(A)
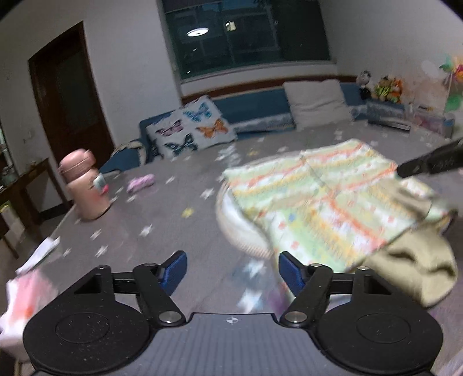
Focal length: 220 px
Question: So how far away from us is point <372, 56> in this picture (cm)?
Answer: Somewhere near 149.2 cm.

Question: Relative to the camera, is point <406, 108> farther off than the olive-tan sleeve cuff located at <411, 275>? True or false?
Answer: true

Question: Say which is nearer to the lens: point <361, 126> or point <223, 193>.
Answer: Point <223, 193>, by the look of it.

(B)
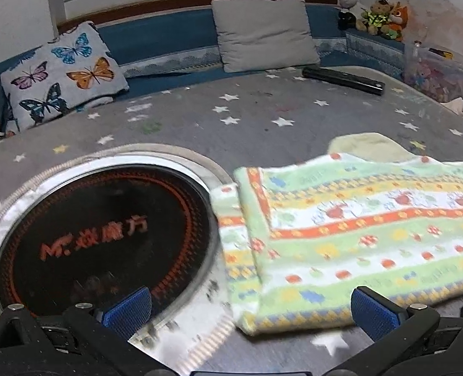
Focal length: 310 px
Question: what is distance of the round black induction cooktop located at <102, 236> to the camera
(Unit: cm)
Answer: Maybe 26.8 cm.

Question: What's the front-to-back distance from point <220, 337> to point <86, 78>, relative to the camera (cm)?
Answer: Close to 116.9 cm.

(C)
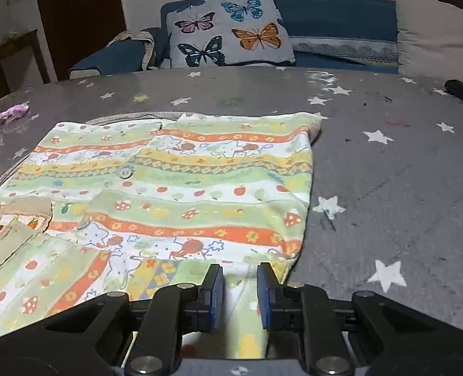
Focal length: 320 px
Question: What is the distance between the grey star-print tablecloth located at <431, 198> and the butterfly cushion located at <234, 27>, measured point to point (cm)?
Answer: Roughly 145.4 cm.

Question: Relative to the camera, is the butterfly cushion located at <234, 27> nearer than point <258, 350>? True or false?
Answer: false

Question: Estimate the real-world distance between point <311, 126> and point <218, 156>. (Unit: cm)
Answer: Straight line: 8.7 cm.

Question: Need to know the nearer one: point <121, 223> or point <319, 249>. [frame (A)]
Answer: point <319, 249>

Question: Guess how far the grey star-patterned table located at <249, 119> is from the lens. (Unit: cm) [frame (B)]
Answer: Looks like 42.4 cm.

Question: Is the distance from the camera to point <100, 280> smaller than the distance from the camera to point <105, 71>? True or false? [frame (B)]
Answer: true

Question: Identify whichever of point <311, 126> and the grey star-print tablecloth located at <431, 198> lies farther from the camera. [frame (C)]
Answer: Point <311, 126> sits farther back.

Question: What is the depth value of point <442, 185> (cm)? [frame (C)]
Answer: I'd estimate 22.1 cm.

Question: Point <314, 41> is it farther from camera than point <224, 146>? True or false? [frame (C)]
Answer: true

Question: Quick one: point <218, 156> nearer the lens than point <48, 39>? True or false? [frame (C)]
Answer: true

